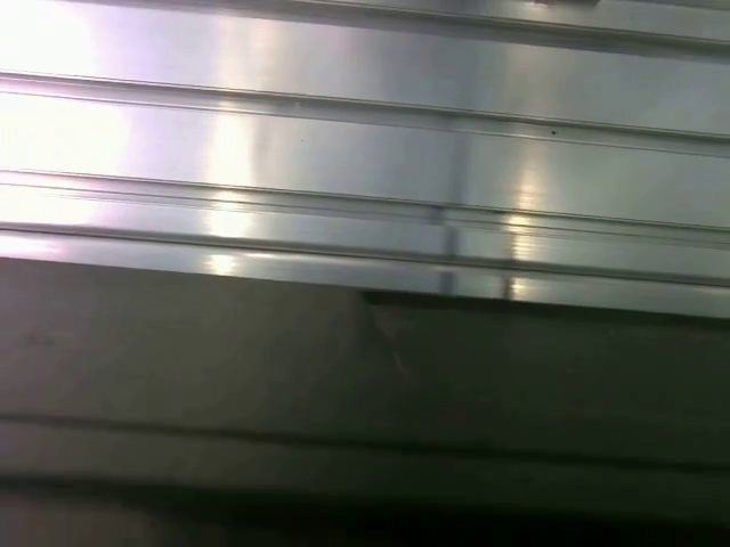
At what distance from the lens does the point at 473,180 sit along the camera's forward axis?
0.200 metres

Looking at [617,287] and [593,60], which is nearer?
[593,60]

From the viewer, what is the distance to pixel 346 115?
193 mm

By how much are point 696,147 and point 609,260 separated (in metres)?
0.061

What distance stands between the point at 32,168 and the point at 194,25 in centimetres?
9.1

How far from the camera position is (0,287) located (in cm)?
17.9

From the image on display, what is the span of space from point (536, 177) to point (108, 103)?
0.188 meters

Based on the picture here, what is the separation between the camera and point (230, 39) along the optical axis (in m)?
0.185

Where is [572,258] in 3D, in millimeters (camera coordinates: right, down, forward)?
(99, -10, 214)

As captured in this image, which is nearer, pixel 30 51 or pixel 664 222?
pixel 30 51

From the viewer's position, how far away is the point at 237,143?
0.194 metres

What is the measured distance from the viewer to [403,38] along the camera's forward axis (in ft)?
0.618

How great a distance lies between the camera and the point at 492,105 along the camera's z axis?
0.193 m

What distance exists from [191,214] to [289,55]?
0.264 ft

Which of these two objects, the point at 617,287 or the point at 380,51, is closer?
the point at 380,51

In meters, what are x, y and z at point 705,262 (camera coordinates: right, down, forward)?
(0.163, -0.008, 0.214)

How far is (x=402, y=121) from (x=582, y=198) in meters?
0.088

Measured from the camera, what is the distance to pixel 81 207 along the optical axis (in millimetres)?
194

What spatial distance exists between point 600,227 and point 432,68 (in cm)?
10.5

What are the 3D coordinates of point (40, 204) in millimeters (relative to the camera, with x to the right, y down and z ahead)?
(-141, -32, 194)

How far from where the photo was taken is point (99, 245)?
0.664 ft
